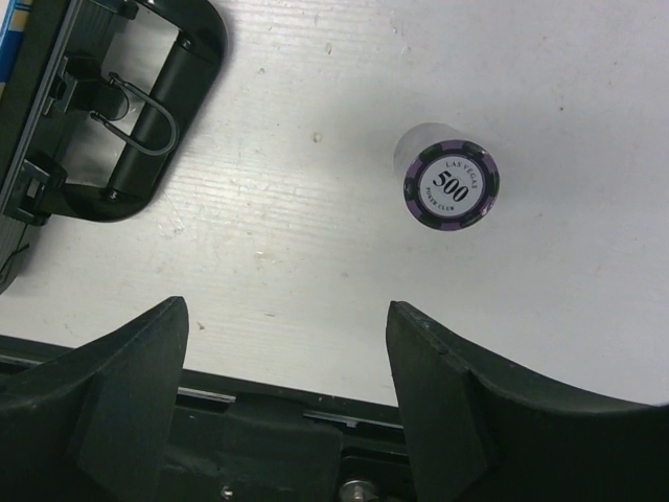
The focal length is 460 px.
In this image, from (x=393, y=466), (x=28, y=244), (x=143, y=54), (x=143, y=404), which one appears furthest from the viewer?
(x=393, y=466)

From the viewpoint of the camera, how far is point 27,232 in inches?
10.43

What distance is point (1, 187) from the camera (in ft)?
0.722

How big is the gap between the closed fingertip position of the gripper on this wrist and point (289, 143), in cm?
13.7

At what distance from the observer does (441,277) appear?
0.287m

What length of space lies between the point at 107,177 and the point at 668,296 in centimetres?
34.7

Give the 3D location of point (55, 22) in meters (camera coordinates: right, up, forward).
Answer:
(-0.124, 0.102, 0.190)

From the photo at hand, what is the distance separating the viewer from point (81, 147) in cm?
26.1

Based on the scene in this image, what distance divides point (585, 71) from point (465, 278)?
127 mm

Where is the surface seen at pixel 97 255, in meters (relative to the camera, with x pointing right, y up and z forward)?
(-0.158, -0.003, 0.289)

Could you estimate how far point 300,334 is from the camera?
306mm

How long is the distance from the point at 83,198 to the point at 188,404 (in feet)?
0.572

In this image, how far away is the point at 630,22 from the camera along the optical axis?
23.4 cm

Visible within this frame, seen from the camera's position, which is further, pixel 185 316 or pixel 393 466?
pixel 393 466

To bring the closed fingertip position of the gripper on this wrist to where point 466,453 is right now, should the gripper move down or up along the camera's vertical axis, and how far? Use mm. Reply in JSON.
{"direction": "down", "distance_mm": 18}

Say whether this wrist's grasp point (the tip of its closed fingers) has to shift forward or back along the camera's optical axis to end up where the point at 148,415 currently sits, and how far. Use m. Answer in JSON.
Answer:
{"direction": "back", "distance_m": 0.044}

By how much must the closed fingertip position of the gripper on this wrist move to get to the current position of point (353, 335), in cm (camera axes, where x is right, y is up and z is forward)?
(2.9, -3.8, 15.6)

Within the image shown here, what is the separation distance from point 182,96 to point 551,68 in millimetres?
192

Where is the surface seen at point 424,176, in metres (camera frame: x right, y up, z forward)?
(0.038, 0.032, 0.197)

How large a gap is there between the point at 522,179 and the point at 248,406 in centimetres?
24.3

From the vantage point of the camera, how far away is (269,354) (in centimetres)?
31.3

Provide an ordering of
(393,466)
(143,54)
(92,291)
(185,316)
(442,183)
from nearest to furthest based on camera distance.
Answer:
(185,316) → (442,183) → (143,54) → (92,291) → (393,466)

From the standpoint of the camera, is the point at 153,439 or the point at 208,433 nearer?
the point at 153,439

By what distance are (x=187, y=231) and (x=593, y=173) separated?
23.8 centimetres

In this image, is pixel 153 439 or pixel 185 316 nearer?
pixel 153 439

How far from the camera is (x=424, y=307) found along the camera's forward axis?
0.969 ft

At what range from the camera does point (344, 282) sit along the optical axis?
291mm
